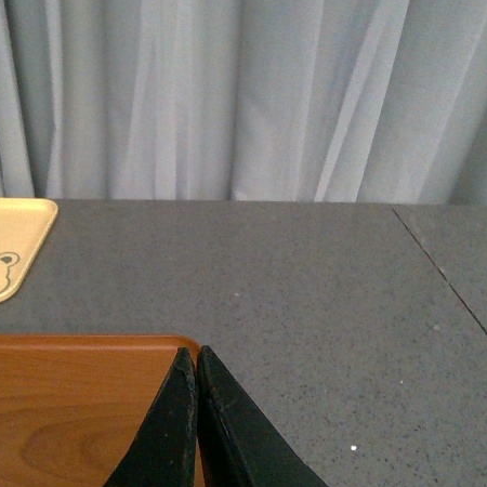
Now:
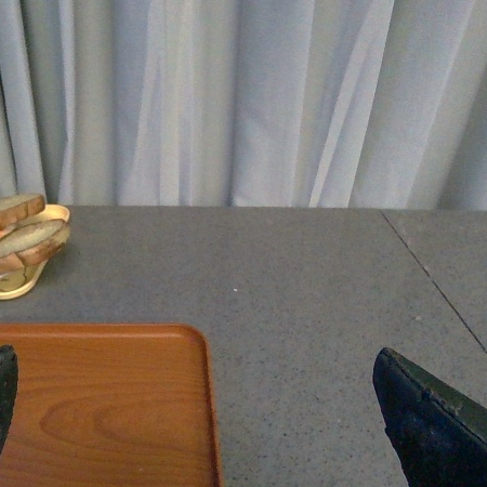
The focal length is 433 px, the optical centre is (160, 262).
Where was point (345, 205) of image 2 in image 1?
[353, 199]
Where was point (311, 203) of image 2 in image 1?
[316, 198]
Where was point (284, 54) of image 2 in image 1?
[291, 36]
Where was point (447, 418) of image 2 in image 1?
on the gripper
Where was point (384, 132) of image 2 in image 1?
[397, 122]
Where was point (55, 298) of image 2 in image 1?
[41, 304]
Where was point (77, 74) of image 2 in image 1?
[65, 57]
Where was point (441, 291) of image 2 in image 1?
[458, 296]
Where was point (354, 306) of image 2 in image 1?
[366, 314]
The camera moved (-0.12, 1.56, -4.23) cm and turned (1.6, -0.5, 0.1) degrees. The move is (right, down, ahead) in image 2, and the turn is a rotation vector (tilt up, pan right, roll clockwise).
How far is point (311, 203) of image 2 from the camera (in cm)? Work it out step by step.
In image 1: (316, 198)
Lens distortion: small
Without the rotation = (316, 198) rotated by (-1.6, 0.5, -0.1) degrees = (320, 210)
Parallax in x = 320 - 311 = 9 px, too small to triangulate
Estimated depth ≈ 66.9 cm
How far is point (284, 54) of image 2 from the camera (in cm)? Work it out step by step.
In image 1: (291, 36)
Lens distortion: small
Without the rotation = (291, 36) rotated by (-1.6, 0.5, -0.1) degrees = (293, 50)
Parallax in x = 293 - 284 = 9 px, too small to triangulate
Estimated depth ≈ 53.3 cm
